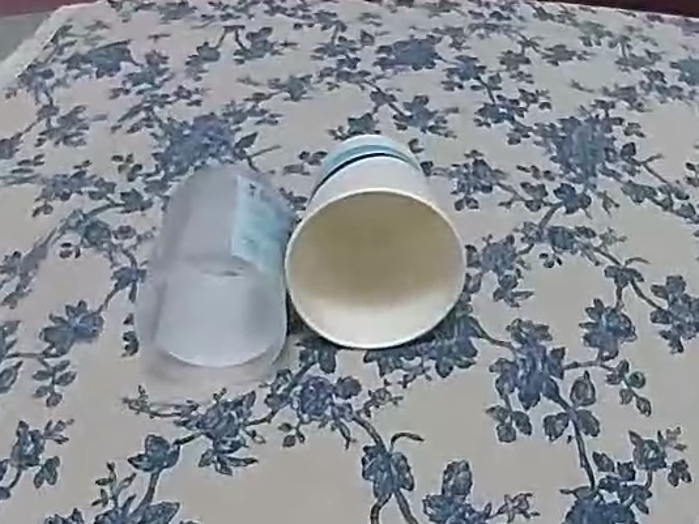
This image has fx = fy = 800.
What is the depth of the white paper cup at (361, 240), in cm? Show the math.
Physical size ≈ 6.8 cm
Endpoints: (303, 214), (462, 285)
Size in the image = sqrt((462 - 303)^2 + (285 - 214)^2) = 174 px
Depth = focal length * physical size / size in the image = 800 * 6.8 / 174 = 31.3 cm
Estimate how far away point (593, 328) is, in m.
0.347
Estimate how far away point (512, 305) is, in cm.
35.7
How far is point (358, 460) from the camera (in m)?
0.284
